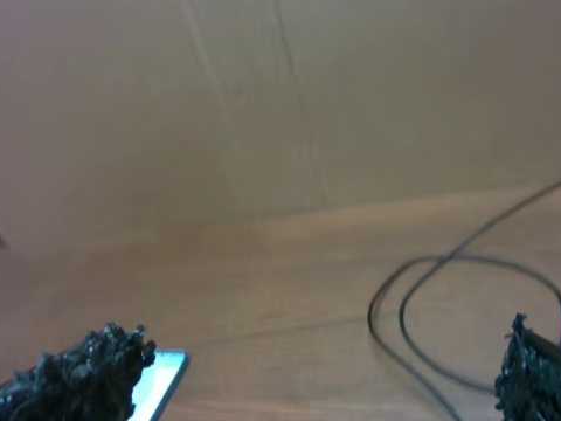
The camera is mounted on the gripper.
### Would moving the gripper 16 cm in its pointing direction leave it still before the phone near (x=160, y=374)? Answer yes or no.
yes

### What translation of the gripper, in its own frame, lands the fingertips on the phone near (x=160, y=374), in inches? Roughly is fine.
left by 8 in, down by 12 in and forward by 10 in

